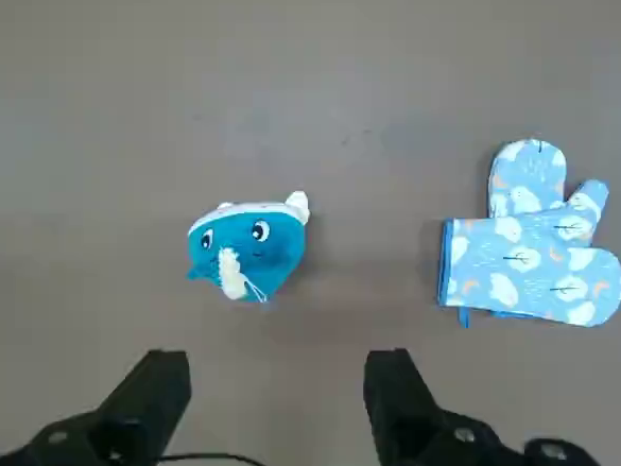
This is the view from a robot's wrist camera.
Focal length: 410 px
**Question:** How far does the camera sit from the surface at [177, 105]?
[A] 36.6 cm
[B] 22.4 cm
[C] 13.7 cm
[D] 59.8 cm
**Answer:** D

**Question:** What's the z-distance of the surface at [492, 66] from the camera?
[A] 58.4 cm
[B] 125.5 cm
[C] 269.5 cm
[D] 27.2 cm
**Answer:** A

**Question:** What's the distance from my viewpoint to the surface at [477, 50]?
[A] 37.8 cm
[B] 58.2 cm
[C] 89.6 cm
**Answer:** B

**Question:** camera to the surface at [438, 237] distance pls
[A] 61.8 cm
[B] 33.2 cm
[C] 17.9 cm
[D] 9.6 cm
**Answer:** A

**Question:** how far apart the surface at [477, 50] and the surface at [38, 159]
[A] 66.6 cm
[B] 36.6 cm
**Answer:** A

